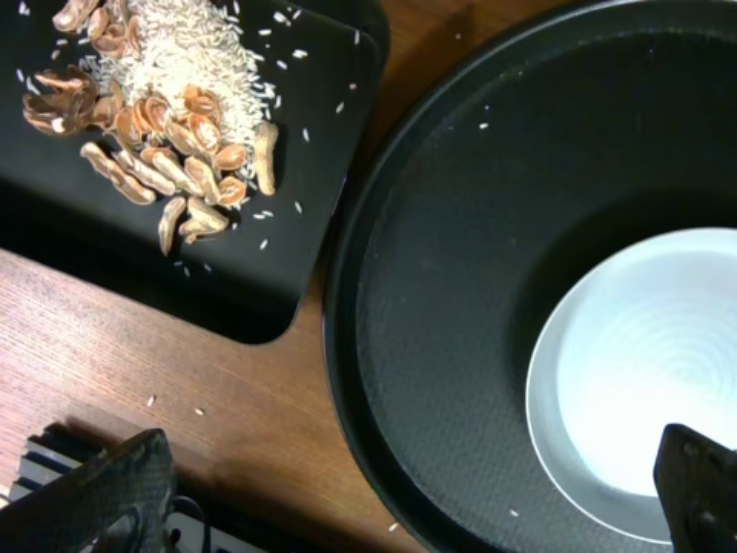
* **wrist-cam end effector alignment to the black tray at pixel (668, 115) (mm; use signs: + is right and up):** 135, 33
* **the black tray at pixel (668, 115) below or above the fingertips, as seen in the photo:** above
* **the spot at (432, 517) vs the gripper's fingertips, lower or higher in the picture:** lower
